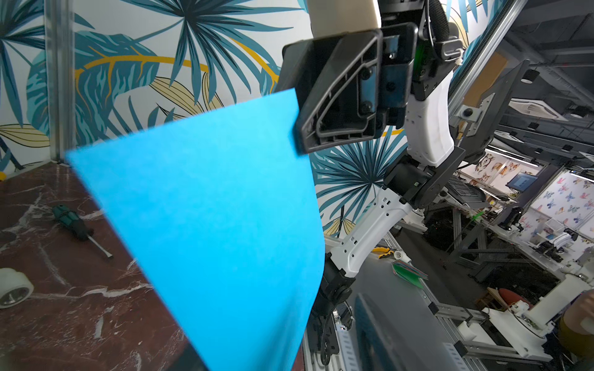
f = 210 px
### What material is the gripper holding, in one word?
Paper

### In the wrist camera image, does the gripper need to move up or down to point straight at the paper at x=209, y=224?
up

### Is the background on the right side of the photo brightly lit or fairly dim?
Fairly dim

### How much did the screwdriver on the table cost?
The photo can't show what the screwdriver cost.

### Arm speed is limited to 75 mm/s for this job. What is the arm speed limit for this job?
75 mm/s

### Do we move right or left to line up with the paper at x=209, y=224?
left

